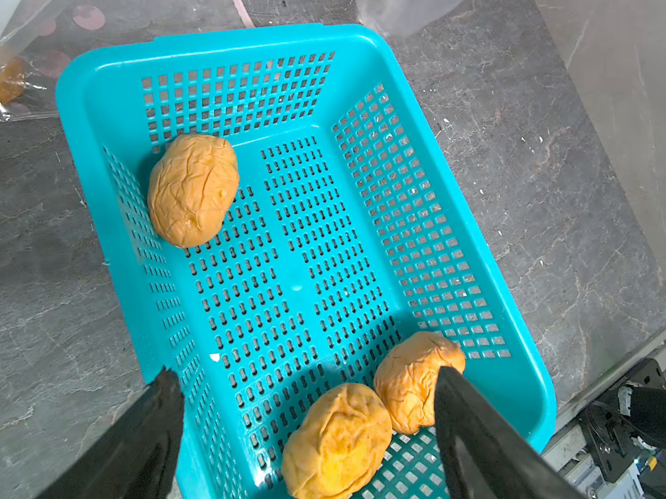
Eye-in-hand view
(1) What's the distance from the claw tips to the teal basket @ (346, 259)? Answer in inches.
Solution: 9.9 in
